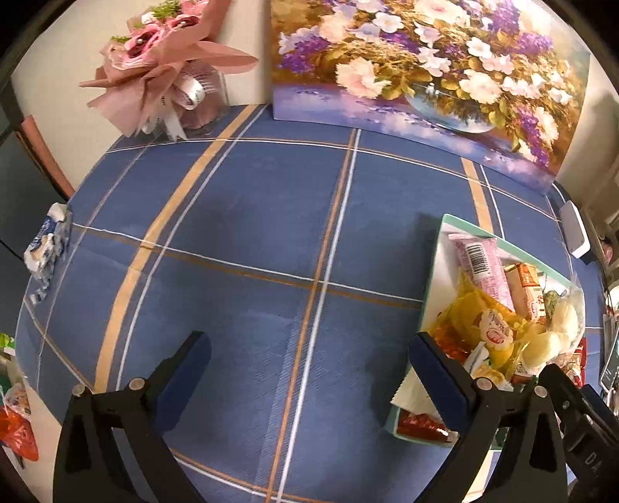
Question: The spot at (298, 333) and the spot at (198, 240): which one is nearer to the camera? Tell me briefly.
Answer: It's the spot at (298, 333).

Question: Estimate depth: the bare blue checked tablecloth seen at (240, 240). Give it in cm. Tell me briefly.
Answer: Roughly 25.6 cm from the viewpoint.

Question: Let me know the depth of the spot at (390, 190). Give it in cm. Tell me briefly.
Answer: Approximately 28.5 cm.

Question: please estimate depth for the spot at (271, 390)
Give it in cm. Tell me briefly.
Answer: Depth: 18.4 cm.

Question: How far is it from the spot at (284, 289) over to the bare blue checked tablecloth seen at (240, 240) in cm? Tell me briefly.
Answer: Somewhere around 7.8 cm.

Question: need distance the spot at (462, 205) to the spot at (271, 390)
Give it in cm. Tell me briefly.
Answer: My estimate is 32.5 cm.

